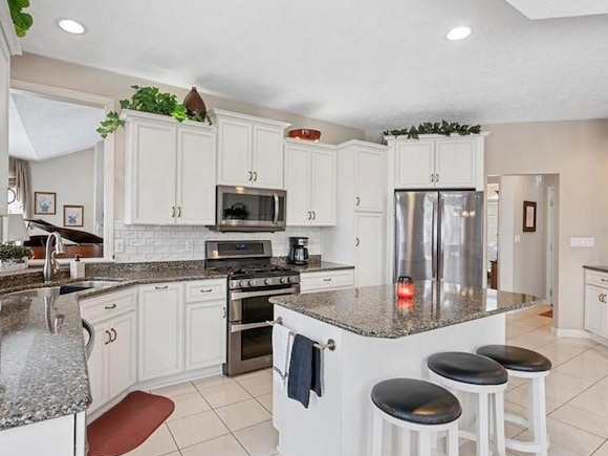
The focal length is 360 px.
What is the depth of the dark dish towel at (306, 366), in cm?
180.7
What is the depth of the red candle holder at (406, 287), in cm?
213.7
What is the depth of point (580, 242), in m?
4.500
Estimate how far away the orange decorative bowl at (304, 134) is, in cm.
412.1
